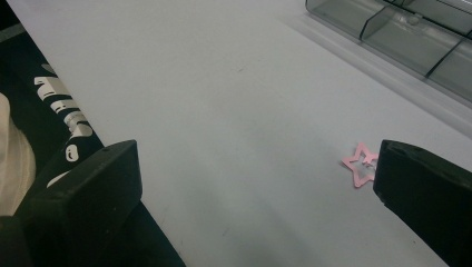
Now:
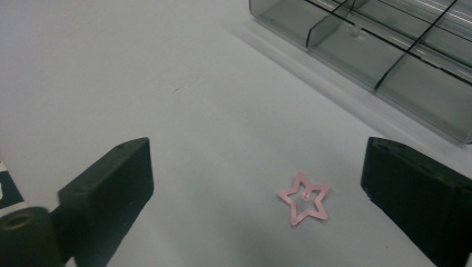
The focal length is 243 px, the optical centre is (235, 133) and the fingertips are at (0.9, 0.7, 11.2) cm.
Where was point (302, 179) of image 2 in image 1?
[362, 149]
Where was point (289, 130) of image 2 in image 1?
[347, 108]
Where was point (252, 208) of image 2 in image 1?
[317, 171]
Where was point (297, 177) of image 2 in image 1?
[357, 147]
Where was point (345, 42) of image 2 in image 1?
[397, 35]
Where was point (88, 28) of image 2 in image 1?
[155, 16]
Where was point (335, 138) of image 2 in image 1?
[389, 117]
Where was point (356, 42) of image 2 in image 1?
[407, 36]
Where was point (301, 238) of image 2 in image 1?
[362, 200]
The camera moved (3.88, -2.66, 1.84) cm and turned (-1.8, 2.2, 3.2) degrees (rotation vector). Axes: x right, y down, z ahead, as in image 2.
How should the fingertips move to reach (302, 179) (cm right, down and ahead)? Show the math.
Same point in image 1: (362, 149)
Lens distortion: small
Corrected for the turn = (362, 149) rotated by (1.8, -2.2, -3.2) degrees = (351, 134)
Shift in x = 351 - 302 = 49 px
Pixels from centre = 351 - 235 = 116 px
Depth = (focal length × move right - pixels from centre × move ahead) / shift = (243 × 3.88 - 116 × 1.84) / 49 = (942.84 - 213.44) / 49 = 729.4 / 49 = 14.9 cm
Right of the camera = (x - centre x) × depth / focal length = (302 - 235) × 14.9 / 243 = 4.1 cm
Down from the camera = (y - centre y) × depth / focal length = (179 - 133) × 14.9 / 243 = 2.8 cm
Offset = (right, down, depth) - fingertips = (4.1, 2.8, 14.9) - (0.9, 0.7, 11.2) = (3.2, 2.1, 3.7) cm
Would closing now pinch that exact spot? no
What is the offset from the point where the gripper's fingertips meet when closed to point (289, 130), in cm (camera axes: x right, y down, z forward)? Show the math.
Same point in image 1: (347, 108)
Lens distortion: small
Corrected for the turn = (347, 108) rotated by (1.8, -2.2, -3.2) degrees = (335, 95)
Shift in x = 335 - 289 = 46 px
Pixels from centre = 335 - 235 = 100 px
Depth = (focal length × move right - pixels from centre × move ahead) / shift = (243 × 3.88 - 100 × 1.84) / 46 = (942.84 - 184) / 46 = 758.84 / 46 = 16.5 cm
Right of the camera = (x - centre x) × depth / focal length = (289 - 235) × 16.5 / 243 = 3.7 cm
Down from the camera = (y - centre y) × depth / focal length = (130 - 133) × 16.5 / 243 = -0.2 cm
Offset = (right, down, depth) - fingertips = (3.7, -0.2, 16.5) - (0.9, 0.7, 11.2) = (2.8, -0.9, 5.3) cm
Would closing now pinch that exact spot? no
